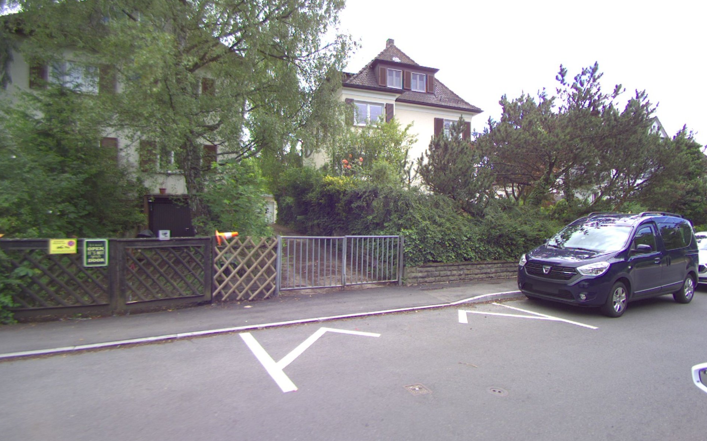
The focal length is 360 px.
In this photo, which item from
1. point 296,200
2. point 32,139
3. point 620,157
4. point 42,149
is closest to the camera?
point 42,149

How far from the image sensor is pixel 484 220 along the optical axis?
9464 mm

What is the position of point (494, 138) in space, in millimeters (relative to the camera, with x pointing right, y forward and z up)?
(4273, 11044, 2378)

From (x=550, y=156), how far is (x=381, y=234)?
6.45 m

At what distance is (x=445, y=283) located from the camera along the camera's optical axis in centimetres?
847

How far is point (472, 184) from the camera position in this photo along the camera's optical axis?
386 inches

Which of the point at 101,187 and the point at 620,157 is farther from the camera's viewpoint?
the point at 620,157

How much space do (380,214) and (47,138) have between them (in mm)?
7540

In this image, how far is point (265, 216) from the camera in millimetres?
7863

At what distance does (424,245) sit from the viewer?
330 inches

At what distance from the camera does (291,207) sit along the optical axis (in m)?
19.1

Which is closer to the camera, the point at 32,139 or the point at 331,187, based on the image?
the point at 32,139

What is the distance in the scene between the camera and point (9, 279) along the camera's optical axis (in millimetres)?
4911

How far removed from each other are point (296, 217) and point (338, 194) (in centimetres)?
890

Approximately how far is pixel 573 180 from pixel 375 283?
24.1ft

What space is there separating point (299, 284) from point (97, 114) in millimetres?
4398

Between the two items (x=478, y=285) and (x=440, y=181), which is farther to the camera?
(x=440, y=181)

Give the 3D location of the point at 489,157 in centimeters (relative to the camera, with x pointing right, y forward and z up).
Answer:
(425, 1142, 192)

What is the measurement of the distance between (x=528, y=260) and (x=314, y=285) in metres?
4.21

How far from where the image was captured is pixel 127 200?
1436 cm

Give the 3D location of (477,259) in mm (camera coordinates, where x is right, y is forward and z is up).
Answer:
(3125, 9181, -943)

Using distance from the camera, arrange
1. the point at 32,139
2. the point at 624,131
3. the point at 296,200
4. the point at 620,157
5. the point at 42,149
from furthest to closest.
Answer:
the point at 296,200, the point at 620,157, the point at 624,131, the point at 32,139, the point at 42,149

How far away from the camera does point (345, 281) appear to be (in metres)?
7.59
